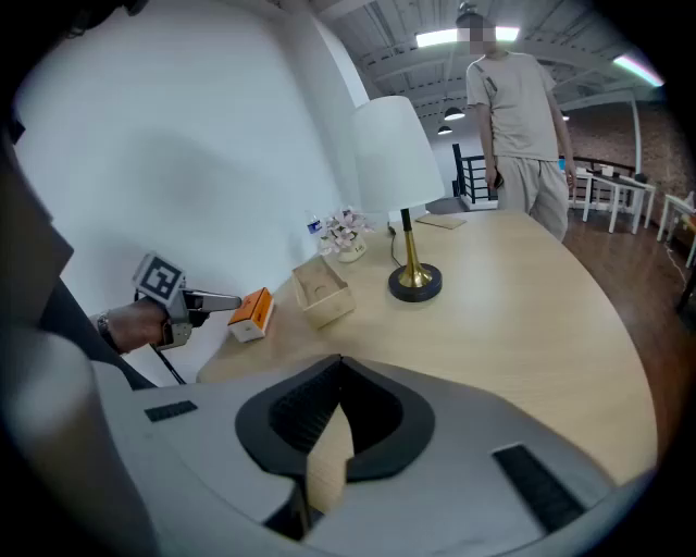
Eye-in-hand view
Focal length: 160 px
> Let me know the depth of pixel 399,336. Report lengths in meters. Return JSON.
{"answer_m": 0.288}
> What is the distance between the camera and pixel 350,205? Report lengths in meters. Return JSON.
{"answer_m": 1.069}
> Let me check the distance from pixel 203,202 to pixel 302,318. Report lengths in meters. Return JSON.
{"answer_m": 0.477}
> Of pixel 356,346 and pixel 424,172, which lies nearer to the camera? Return JSON.
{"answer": "pixel 424,172"}
> For this image, determine the depth of pixel 327,155. Report lengths in meters. Return JSON.
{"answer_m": 0.918}
> distance from pixel 327,155 to pixel 424,172? Report lengths in meters. Return JSON.
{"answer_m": 0.983}
> From where this photo was taken, how far away is pixel 203,202? Report lengths in meters. Return JSON.
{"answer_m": 0.390}
